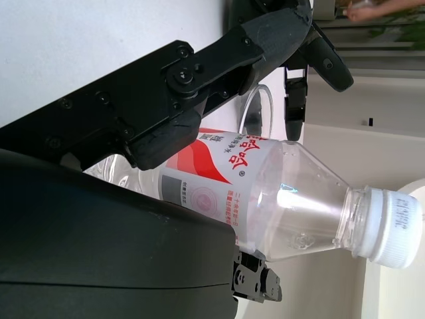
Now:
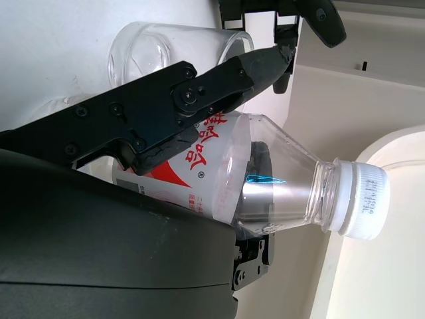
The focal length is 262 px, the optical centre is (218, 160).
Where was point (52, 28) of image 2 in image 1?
[95, 76]
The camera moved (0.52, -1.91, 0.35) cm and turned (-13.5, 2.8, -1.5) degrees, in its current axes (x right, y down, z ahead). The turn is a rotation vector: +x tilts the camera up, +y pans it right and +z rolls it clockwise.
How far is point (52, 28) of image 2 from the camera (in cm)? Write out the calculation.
Match in image 1: (95, 76)
Lens distortion: small
Without the rotation = (95, 76) rotated by (13.5, -2.8, 1.5) degrees = (67, -7)
Parallax in y = -7 - 28 = -35 px
Pixels from centre = -7 - 160 = -167 px
Depth = (focal length * move down - pixels from centre * move ahead) / parallax = (262 * (-1.91) - (-167) * 0.35) / (-35) = (-500.42 - (-58.45)) / (-35) = -441.97 / (-35) = 12.6 cm
